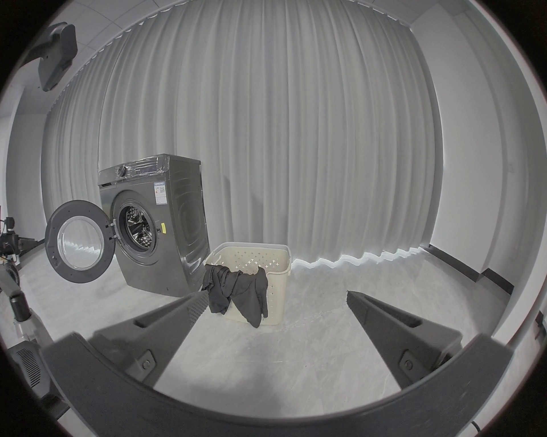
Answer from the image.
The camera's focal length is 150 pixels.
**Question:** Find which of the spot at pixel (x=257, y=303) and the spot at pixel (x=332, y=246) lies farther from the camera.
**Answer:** Of the spot at pixel (x=257, y=303) and the spot at pixel (x=332, y=246), the one with the larger depth is the spot at pixel (x=332, y=246).

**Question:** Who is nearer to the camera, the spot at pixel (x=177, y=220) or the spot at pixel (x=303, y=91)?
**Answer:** Comparing the spot at pixel (x=177, y=220) with the spot at pixel (x=303, y=91), the nearer to the camera is the spot at pixel (x=177, y=220).

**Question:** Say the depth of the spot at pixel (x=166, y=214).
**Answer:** The range from the camera to the spot at pixel (x=166, y=214) is 0.627 m.

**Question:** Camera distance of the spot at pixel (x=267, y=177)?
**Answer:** The depth of the spot at pixel (x=267, y=177) is 0.981 m.

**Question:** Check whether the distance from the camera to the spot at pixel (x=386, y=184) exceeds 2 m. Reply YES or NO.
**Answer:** NO

